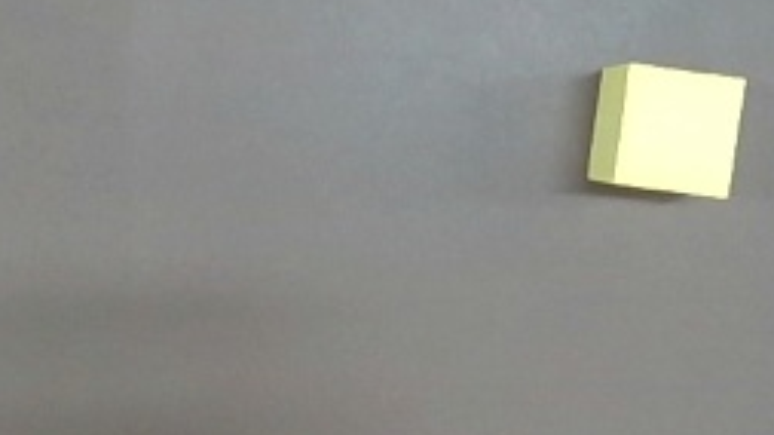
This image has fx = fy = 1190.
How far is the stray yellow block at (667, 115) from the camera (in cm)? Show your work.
Real span ≈ 6.1 cm
Opposite edges: (657, 191), (674, 70)
Span in pixels = √((674 − 657)² + (191 − 70)²) = 122 px
Depth = focal length × real span ÷ span in pixels = 1190 × 6.1 ÷ 122 = 59.5 cm
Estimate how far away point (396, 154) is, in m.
0.655
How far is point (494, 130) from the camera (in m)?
0.655
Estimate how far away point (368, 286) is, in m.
0.660
